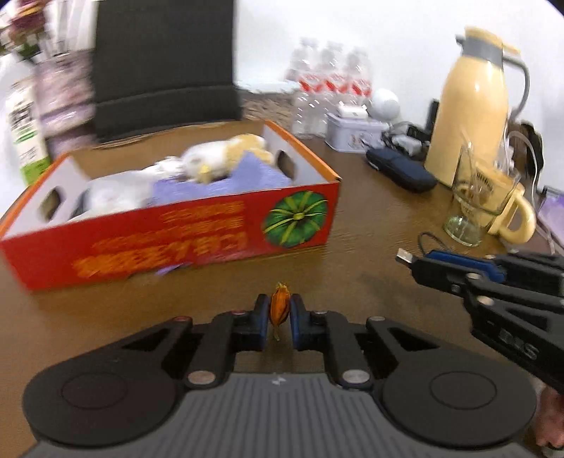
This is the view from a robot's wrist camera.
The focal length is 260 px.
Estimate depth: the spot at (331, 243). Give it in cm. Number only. 25.7
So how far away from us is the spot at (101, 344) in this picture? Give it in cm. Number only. 15.0
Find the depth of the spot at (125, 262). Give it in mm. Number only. 188
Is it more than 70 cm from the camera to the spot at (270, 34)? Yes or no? No.
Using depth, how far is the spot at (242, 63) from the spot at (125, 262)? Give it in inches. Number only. 17.7
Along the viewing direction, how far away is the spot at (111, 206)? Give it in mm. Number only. 202
